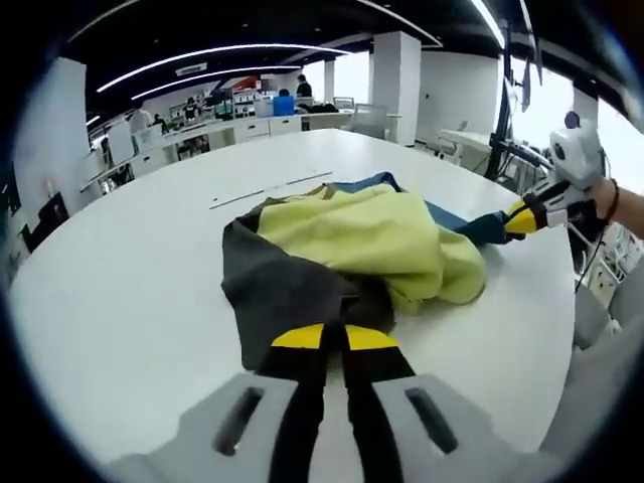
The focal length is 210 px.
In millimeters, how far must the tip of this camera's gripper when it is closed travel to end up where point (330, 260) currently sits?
78

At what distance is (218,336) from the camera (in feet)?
0.54

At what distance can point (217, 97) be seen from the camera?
12.897 feet

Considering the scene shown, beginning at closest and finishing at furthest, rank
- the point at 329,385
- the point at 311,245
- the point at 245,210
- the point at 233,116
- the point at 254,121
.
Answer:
the point at 329,385, the point at 311,245, the point at 245,210, the point at 254,121, the point at 233,116

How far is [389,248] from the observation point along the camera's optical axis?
17.1 cm

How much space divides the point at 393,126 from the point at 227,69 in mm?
4739

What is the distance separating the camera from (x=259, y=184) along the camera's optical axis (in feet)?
1.40

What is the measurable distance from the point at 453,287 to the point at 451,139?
221.8 cm

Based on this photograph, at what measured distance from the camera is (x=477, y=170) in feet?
5.56

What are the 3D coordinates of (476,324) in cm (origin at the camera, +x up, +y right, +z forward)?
(-8.8, 14.9, 16.8)

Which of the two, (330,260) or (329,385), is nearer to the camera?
(329,385)

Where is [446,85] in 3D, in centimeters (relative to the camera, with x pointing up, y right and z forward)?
(319.7, 239.6, 308.8)

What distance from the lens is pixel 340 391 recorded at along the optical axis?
0.433 feet

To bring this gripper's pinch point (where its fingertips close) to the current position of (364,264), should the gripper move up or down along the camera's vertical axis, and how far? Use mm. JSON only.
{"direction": "up", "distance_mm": 29}

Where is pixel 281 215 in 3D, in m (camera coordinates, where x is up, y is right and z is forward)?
(0.029, -0.066, 0.272)

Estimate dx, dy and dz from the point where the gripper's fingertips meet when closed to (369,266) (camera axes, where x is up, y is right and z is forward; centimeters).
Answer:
(2.7, 3.5, 5.1)

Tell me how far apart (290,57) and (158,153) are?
18.154 feet

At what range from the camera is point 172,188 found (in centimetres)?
45.3

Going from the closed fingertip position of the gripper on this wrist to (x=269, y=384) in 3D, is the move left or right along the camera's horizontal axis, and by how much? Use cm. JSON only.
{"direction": "left", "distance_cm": 1.9}

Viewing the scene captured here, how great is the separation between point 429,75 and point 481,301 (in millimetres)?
5115

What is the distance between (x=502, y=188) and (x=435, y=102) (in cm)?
445.3

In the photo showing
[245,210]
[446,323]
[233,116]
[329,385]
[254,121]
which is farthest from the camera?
[233,116]

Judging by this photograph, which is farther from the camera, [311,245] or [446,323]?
[311,245]

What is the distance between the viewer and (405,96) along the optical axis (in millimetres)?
3202

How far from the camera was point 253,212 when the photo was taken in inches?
11.41

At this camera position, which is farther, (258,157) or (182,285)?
(258,157)

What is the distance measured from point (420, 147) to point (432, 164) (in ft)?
13.27
